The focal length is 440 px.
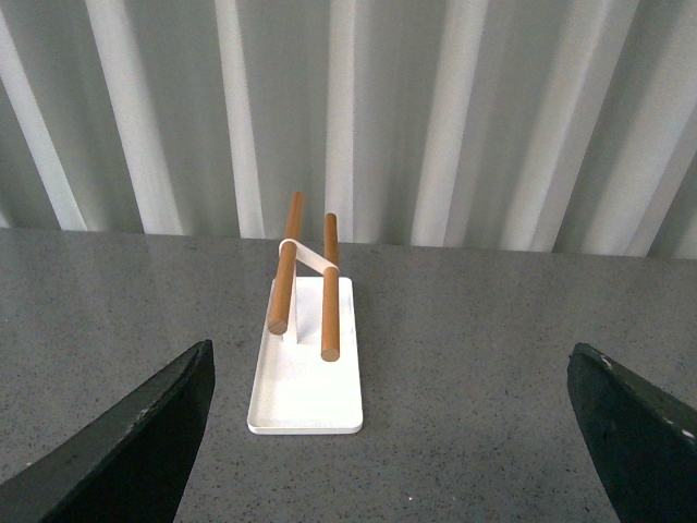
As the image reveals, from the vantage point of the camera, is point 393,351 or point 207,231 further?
point 207,231

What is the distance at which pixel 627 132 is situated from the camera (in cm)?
64.2

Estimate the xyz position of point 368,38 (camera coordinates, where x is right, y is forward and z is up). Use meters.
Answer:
(0.026, 0.544, 0.288)

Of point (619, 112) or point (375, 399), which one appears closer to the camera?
point (375, 399)

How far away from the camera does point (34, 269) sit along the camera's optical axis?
24.21 inches

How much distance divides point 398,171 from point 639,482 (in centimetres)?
62.8

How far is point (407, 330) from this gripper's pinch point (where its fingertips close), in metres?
0.442

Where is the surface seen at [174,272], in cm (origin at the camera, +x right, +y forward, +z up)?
(-24.8, 62.0, -0.7)

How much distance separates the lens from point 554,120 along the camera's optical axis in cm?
61.3

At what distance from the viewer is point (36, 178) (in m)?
0.689

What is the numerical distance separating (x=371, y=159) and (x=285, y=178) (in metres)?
0.137

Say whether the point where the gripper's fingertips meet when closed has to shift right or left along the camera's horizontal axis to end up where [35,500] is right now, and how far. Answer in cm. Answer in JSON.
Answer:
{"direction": "left", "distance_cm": 5.0}

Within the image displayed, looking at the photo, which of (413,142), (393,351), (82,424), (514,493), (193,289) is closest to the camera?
(514,493)

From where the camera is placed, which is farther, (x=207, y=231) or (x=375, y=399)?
(x=207, y=231)

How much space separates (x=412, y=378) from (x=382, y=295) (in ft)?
0.501

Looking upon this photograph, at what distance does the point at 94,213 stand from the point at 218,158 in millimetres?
232

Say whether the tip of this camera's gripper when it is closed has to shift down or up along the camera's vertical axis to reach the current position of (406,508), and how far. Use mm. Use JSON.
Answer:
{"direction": "down", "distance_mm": 171}

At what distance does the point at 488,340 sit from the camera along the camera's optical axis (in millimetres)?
527

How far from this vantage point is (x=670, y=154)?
0.621 meters

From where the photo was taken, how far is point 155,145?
2.068 feet

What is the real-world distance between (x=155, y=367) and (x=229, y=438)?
0.431 ft

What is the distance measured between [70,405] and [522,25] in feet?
2.236

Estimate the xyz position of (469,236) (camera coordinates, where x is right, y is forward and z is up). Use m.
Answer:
(0.208, 0.743, 0.053)

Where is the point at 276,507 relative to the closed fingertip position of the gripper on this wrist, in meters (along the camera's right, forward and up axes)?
(-0.066, 0.240, -0.168)

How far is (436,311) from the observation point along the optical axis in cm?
57.1

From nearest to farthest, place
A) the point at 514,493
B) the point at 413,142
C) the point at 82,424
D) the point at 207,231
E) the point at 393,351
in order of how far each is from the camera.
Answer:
1. the point at 514,493
2. the point at 82,424
3. the point at 393,351
4. the point at 413,142
5. the point at 207,231

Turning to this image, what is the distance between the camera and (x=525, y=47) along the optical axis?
578 mm
